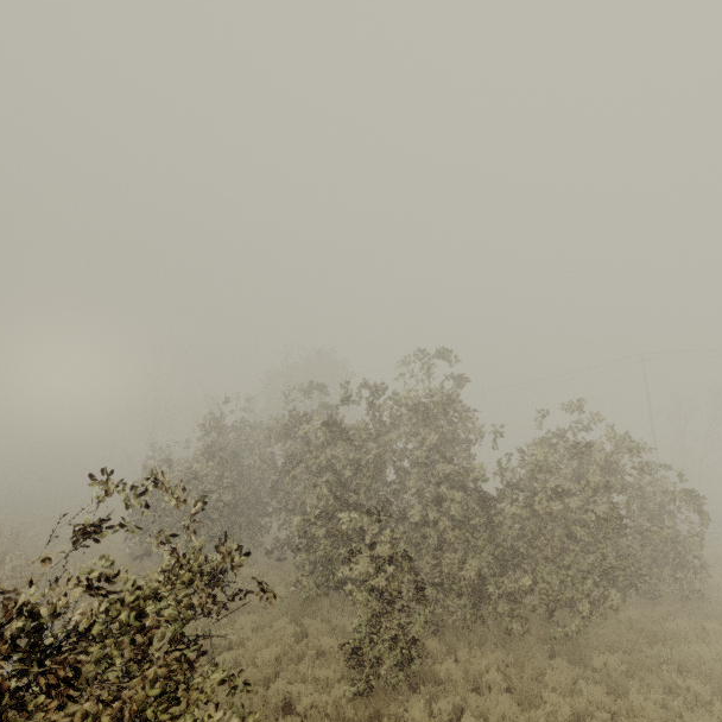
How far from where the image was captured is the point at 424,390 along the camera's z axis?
1134 centimetres

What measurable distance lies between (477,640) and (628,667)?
3.02m

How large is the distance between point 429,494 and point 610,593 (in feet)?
14.3

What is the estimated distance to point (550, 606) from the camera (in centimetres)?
848

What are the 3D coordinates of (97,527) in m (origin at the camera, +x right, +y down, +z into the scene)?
(-2.03, 1.31, 2.95)

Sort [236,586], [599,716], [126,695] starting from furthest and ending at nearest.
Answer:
[236,586] > [599,716] > [126,695]

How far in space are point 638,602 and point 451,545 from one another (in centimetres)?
590

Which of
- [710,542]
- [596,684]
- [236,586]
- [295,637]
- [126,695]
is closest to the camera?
[126,695]

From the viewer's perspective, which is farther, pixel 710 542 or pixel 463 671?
pixel 710 542

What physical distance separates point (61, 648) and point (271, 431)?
13418 mm

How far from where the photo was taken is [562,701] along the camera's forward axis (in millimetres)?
6226

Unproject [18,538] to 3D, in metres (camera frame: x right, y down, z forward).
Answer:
(-15.01, 7.91, 16.75)

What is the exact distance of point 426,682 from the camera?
779cm

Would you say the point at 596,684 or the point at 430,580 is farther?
the point at 430,580

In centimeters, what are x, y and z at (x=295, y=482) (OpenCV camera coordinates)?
(-227, 431, 1311)

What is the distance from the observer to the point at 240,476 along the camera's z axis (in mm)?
15890

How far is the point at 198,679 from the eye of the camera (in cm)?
289

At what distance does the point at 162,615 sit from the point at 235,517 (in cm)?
1403

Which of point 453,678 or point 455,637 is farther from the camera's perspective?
point 455,637

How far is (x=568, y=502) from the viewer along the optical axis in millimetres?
8821

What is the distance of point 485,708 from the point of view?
675 cm
